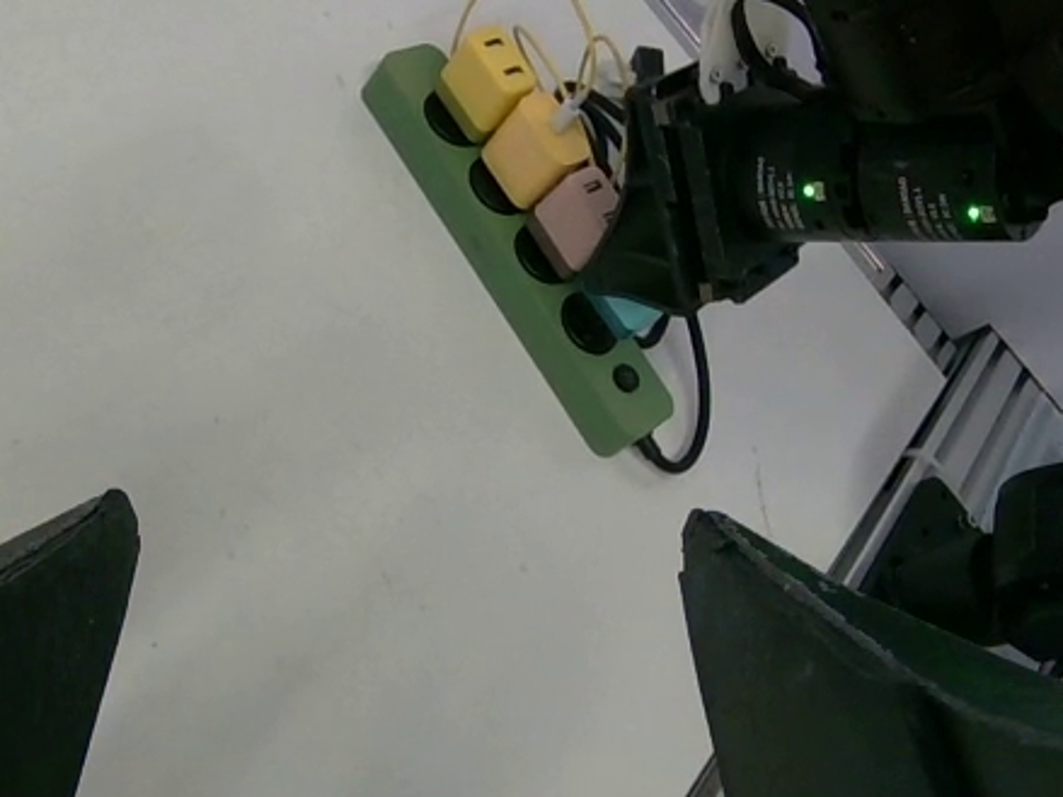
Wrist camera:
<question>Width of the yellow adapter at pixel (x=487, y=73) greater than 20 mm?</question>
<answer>yes</answer>
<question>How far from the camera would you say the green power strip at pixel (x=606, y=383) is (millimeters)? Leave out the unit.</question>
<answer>501</answer>
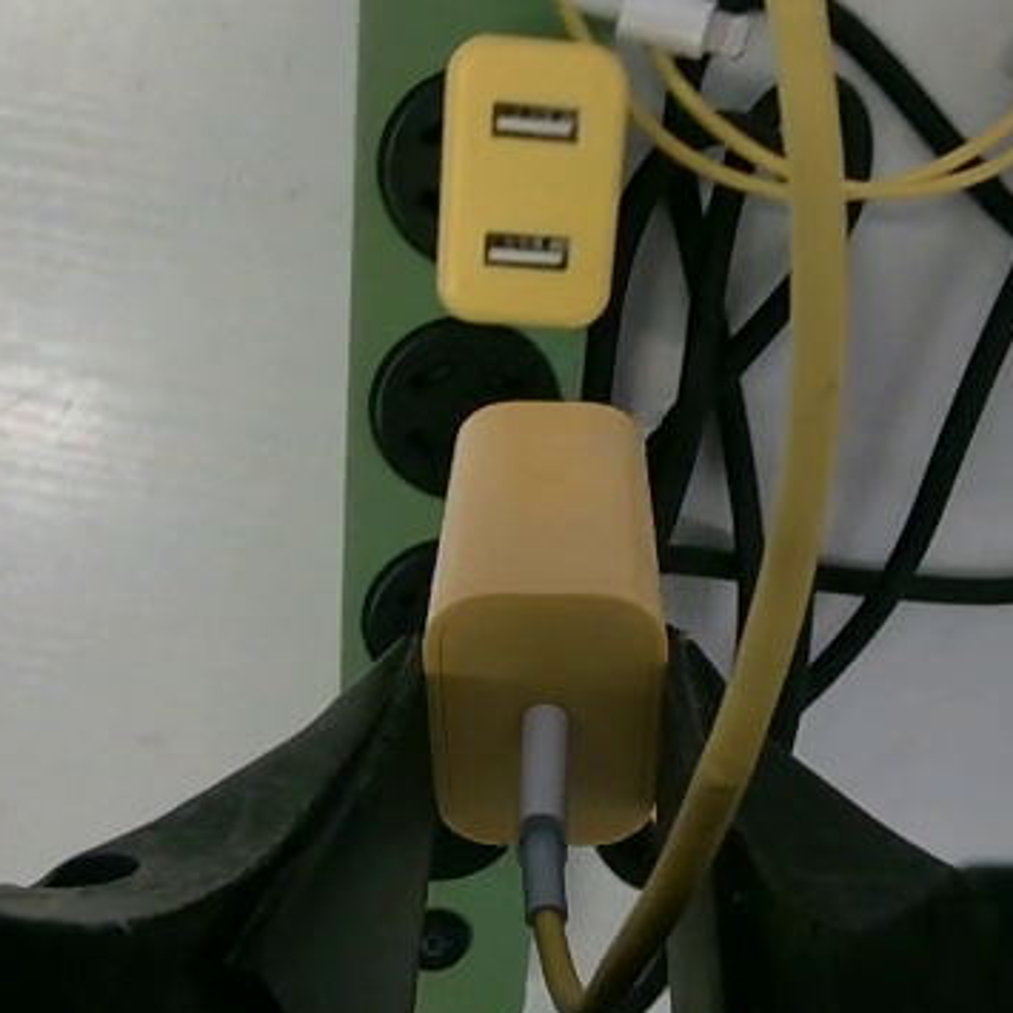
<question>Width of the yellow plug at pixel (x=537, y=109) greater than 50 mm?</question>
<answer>no</answer>
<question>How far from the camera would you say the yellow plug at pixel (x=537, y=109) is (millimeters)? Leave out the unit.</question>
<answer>158</answer>
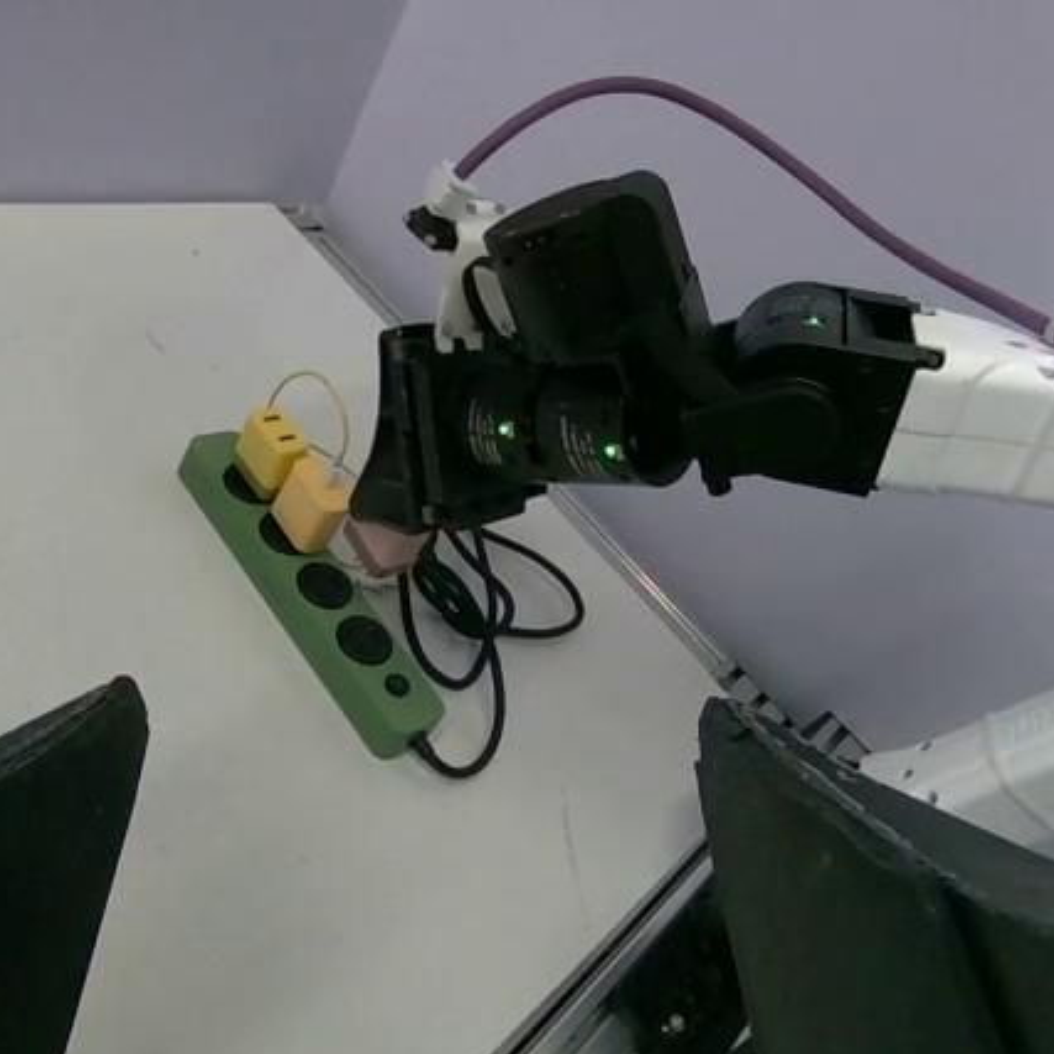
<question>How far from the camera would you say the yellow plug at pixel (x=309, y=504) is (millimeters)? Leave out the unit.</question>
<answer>591</answer>
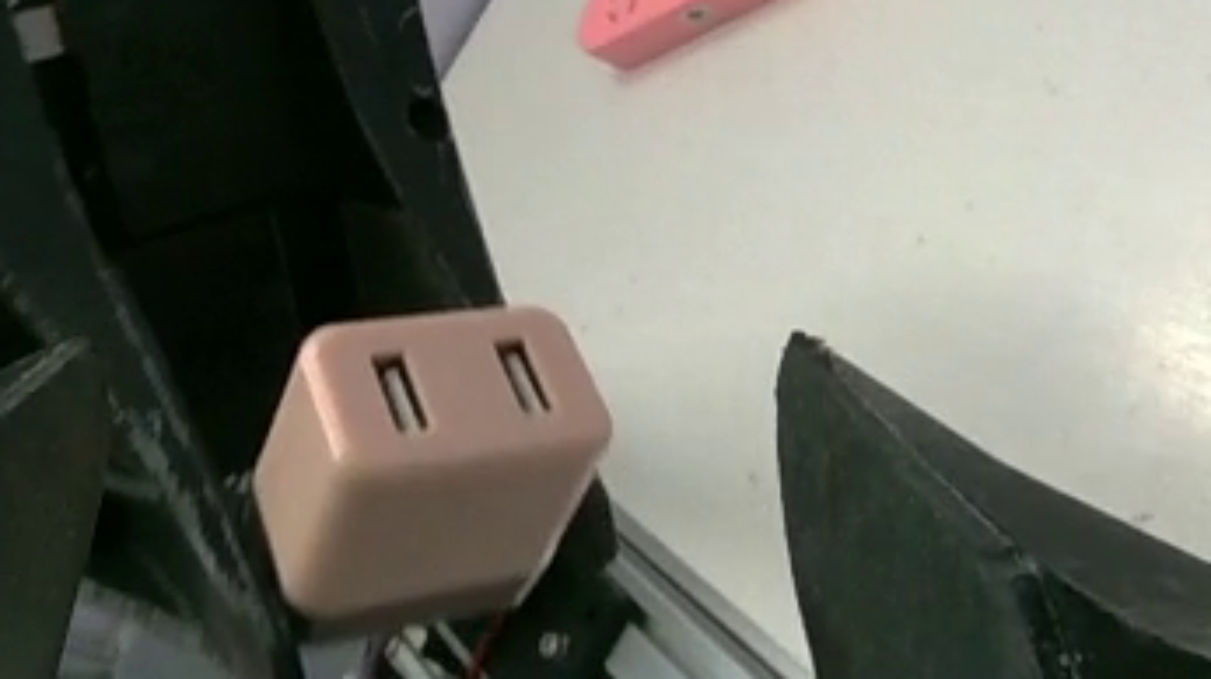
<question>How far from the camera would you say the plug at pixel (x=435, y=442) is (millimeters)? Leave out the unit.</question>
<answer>172</answer>
